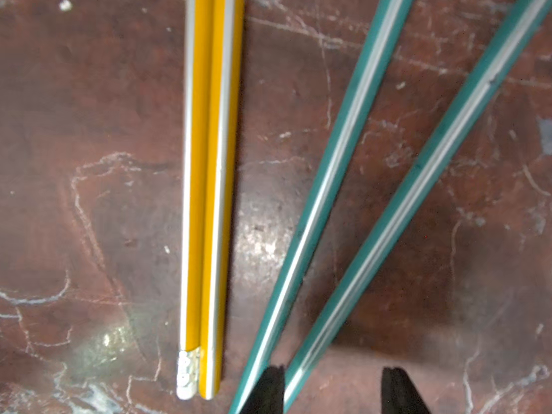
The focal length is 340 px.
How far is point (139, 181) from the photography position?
0.371 ft

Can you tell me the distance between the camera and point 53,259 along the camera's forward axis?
133 millimetres

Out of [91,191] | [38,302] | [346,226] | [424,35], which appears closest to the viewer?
[424,35]

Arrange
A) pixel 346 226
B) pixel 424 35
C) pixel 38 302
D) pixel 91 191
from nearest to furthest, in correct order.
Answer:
pixel 424 35, pixel 346 226, pixel 91 191, pixel 38 302

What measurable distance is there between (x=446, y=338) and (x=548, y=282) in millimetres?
33

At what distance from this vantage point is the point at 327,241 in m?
0.101

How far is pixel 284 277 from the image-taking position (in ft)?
0.349

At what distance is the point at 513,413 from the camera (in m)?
0.101

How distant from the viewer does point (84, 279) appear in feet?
0.432

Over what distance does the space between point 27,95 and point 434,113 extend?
121 mm

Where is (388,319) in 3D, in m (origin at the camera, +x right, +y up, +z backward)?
(0.036, -0.033, -0.103)

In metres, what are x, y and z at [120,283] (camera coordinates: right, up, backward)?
(-0.051, -0.024, -0.128)

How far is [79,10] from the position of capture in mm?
102

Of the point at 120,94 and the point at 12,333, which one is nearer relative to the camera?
the point at 120,94

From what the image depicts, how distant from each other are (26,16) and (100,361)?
4.35 inches

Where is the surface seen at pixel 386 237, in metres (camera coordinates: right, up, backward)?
(0.033, -0.008, -0.094)

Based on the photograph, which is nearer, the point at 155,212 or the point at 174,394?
the point at 155,212

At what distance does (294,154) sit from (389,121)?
2.8 centimetres

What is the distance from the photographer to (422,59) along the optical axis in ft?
0.259

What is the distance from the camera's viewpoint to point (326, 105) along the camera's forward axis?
0.089 m

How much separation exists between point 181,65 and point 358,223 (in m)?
0.065

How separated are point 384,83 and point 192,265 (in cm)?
7.5

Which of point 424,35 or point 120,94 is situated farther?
point 120,94
